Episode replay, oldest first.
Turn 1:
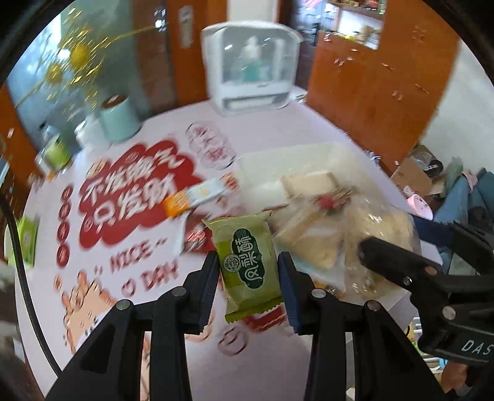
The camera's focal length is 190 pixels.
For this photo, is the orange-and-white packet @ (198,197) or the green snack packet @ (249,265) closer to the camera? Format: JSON {"answer": "green snack packet"}
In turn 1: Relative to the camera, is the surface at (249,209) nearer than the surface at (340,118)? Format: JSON {"answer": true}
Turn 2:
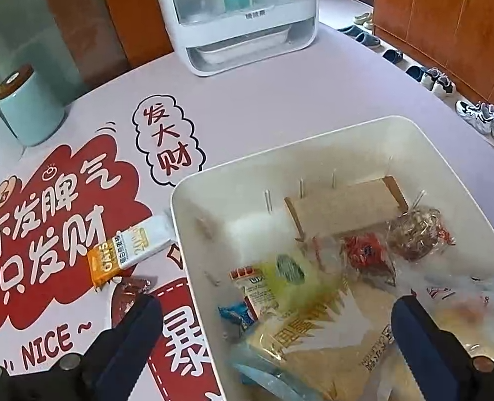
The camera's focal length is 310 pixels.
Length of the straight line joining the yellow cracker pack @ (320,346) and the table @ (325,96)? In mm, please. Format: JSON {"answer_mm": 364}
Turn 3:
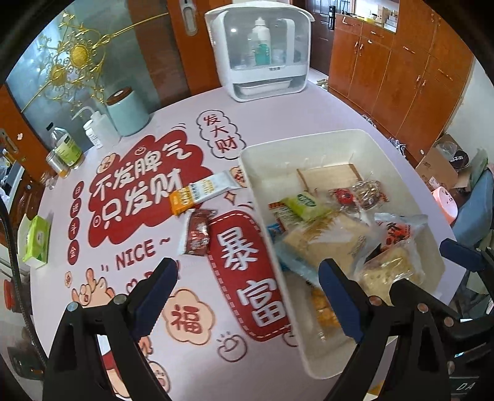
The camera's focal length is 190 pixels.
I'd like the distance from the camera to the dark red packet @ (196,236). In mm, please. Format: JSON {"answer_mm": 290}
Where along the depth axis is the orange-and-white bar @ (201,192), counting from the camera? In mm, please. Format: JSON {"answer_mm": 320}
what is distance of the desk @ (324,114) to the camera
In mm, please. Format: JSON {"answer_mm": 441}
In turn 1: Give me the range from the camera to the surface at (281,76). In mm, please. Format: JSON {"answer_mm": 470}
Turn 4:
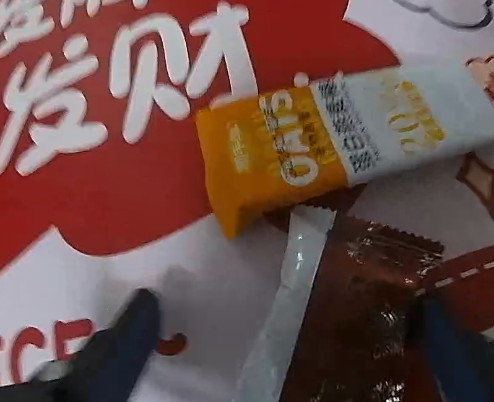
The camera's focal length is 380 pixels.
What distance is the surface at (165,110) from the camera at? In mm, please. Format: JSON {"answer_mm": 158}
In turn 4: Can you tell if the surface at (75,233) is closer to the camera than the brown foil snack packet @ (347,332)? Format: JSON {"answer": false}
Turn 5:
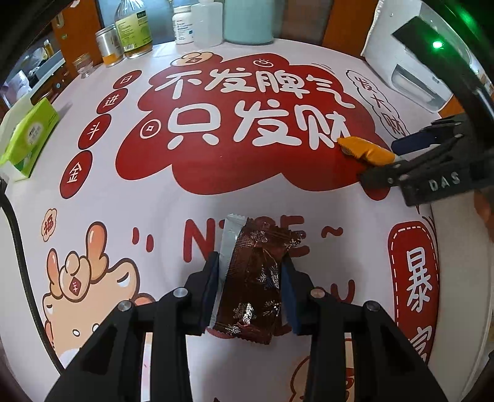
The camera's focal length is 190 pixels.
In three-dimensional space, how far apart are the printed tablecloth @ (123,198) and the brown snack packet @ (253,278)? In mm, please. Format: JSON {"answer_mm": 128}
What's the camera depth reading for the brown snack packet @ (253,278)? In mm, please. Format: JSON {"answer_mm": 101}
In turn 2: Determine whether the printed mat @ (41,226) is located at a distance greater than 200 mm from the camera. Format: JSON {"answer": true}
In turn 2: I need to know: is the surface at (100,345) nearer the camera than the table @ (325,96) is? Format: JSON {"answer": true}
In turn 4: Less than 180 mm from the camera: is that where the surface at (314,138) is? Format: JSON {"answer": true}
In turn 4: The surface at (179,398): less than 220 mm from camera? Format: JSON {"answer": true}
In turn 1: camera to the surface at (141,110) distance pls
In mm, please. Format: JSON {"answer_mm": 554}
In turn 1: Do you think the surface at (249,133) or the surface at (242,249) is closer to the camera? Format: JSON {"answer": "surface at (242,249)"}
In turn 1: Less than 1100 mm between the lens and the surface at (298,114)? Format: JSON {"answer": true}
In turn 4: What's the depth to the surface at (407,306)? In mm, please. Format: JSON {"answer_mm": 103}
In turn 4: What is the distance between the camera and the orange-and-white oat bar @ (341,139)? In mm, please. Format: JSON {"answer_mm": 124}
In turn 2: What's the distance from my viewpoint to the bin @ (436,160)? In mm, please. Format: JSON {"answer_mm": 247}
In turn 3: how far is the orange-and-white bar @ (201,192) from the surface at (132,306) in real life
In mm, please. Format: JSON {"answer_mm": 266}
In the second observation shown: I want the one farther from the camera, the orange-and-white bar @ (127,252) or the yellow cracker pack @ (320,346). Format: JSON {"answer": "orange-and-white bar"}
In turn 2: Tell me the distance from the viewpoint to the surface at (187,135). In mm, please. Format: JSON {"answer_mm": 424}
